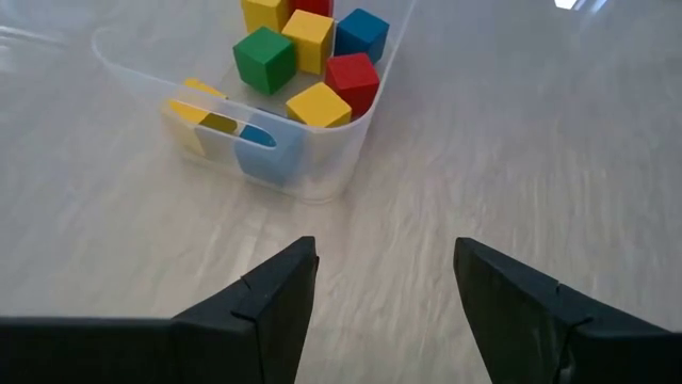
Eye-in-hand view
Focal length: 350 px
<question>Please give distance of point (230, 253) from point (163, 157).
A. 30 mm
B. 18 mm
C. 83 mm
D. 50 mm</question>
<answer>C.</answer>
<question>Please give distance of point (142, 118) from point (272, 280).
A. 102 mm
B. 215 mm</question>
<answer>B.</answer>
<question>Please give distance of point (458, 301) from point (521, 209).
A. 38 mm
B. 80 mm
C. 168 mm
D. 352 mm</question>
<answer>B.</answer>
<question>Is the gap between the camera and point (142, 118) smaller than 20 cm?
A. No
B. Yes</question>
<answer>A.</answer>
